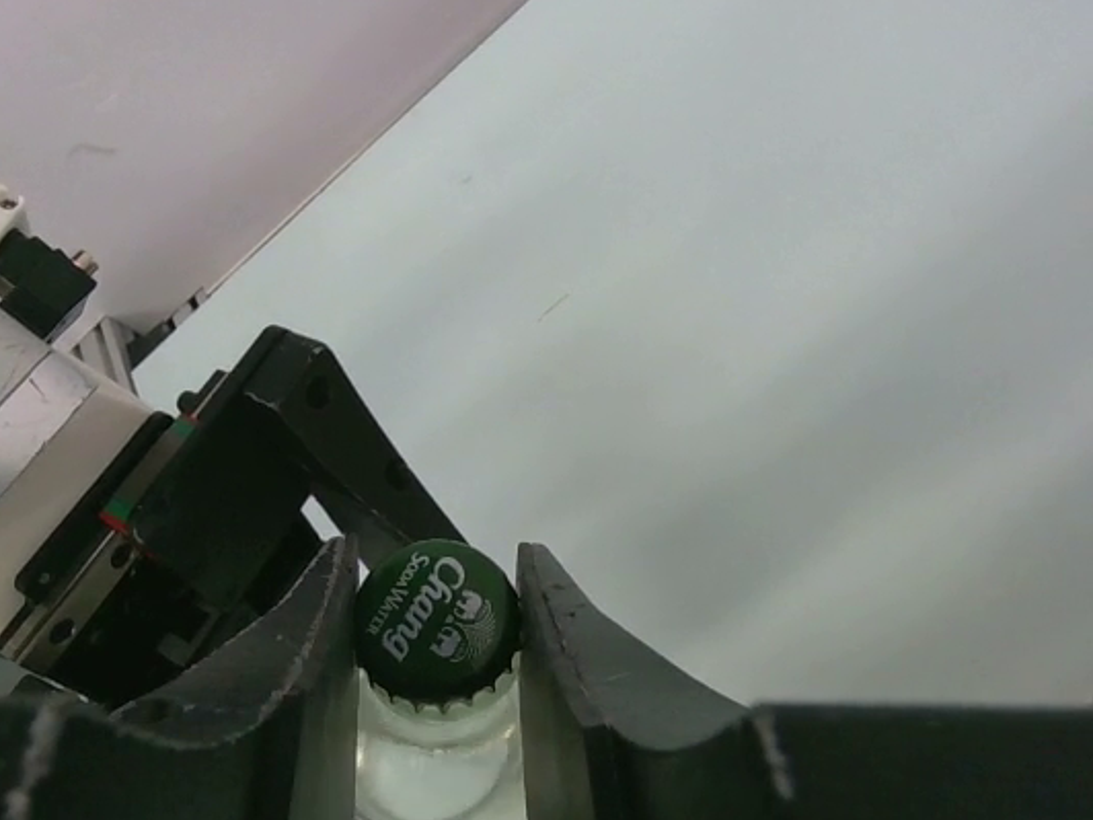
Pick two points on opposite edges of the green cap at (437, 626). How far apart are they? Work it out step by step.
Physical size ≈ 2.5 cm
Edges: (437, 539), (437, 703)
Size in the image = 703 - 539 = 164 px
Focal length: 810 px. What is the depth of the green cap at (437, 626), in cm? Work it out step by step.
Distance from the camera = focal length × physical size / size in the image = 810 × 2.5 / 164 = 12.3 cm
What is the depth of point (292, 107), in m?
0.663
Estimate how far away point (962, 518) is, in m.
0.357
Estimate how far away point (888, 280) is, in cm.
40.9
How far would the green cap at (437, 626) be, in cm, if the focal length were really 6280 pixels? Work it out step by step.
Distance from the camera = focal length × physical size / size in the image = 6280 × 2.5 / 164 = 95.7 cm
